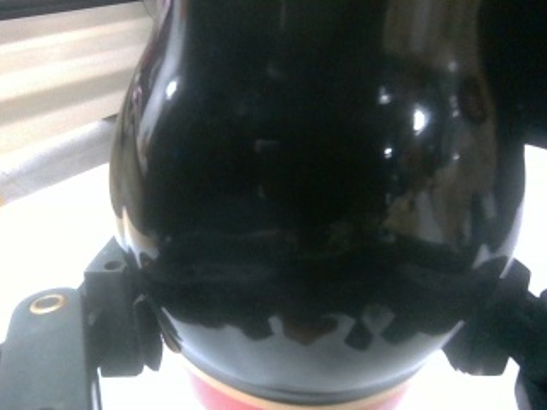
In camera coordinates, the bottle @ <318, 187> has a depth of 5.2 cm.
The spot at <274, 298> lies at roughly 6.0 cm from the camera.
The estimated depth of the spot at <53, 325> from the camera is 6.2 cm.
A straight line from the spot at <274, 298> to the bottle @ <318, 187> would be 2.0 cm long.
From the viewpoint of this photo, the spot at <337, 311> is 6.0 cm away.
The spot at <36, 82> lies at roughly 122.4 cm from the camera.
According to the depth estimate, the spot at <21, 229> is 30.7 cm from the camera.
